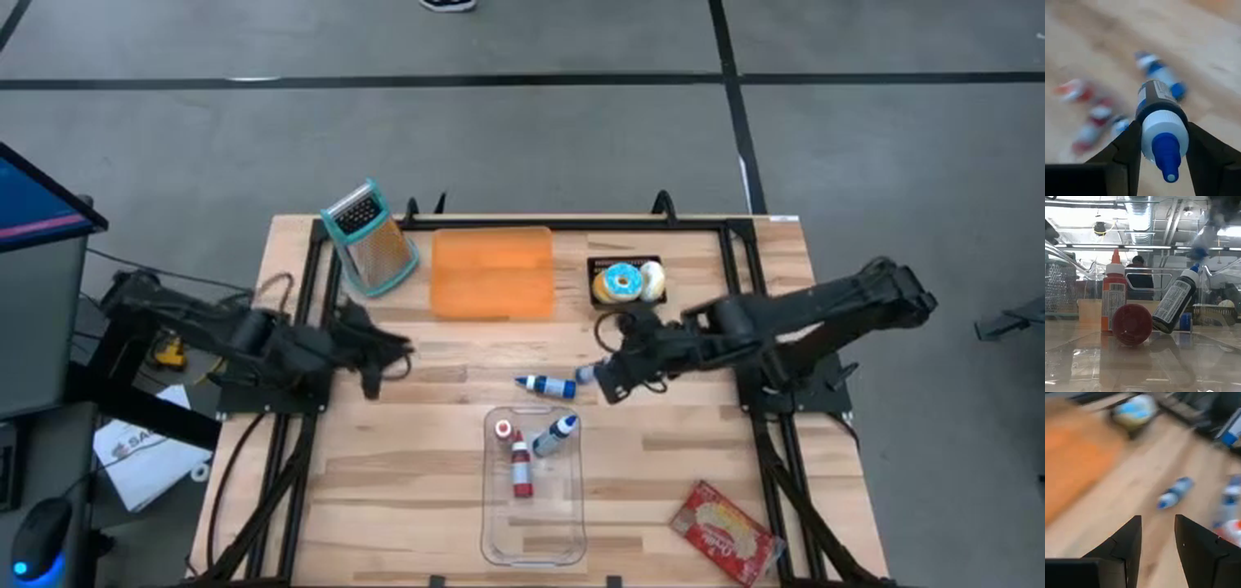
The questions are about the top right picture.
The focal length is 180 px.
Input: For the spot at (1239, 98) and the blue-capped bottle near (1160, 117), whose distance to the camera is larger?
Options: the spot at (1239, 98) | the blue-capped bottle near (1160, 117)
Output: the spot at (1239, 98)
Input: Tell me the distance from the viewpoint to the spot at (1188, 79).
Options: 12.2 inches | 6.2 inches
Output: 12.2 inches
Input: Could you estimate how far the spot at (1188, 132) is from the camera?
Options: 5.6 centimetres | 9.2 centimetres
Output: 9.2 centimetres
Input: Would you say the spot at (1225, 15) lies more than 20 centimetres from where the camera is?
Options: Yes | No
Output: Yes
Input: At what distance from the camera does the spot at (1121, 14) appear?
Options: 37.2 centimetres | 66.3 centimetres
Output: 37.2 centimetres
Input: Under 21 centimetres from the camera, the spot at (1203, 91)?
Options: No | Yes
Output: No
